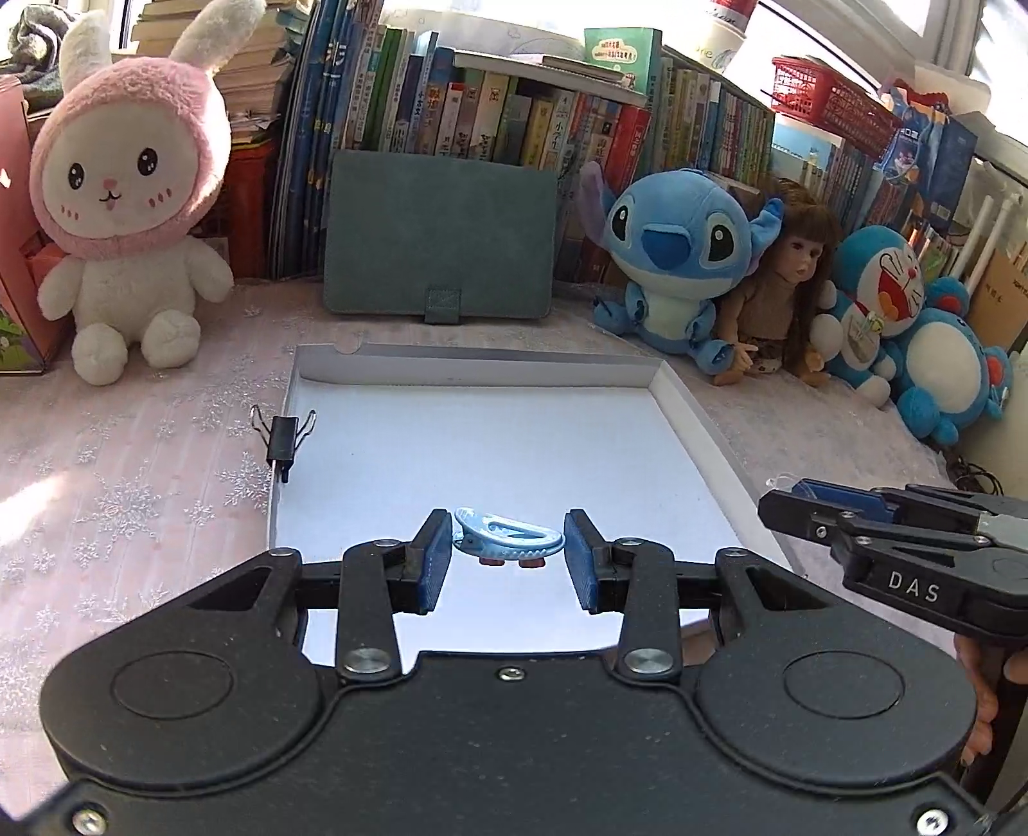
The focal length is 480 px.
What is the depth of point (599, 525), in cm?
29.0
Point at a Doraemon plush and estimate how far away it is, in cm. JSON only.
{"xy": [887, 303], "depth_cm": 48.9}
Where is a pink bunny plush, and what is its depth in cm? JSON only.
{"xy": [129, 213], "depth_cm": 22.4}
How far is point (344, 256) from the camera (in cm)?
38.3
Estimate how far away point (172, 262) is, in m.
0.289
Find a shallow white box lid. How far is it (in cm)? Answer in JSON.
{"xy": [682, 412], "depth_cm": 37.6}
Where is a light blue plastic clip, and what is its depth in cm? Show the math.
Location: (508, 537)
Opposite edges: (499, 565), (511, 519)
Span in pixels = √((511 - 499)² + (565 - 519)²) = 48 px
Real span ≈ 1.6 cm
Distance = focal length × real span / span in pixels = 480 × 1.6 / 48 = 16.0 cm
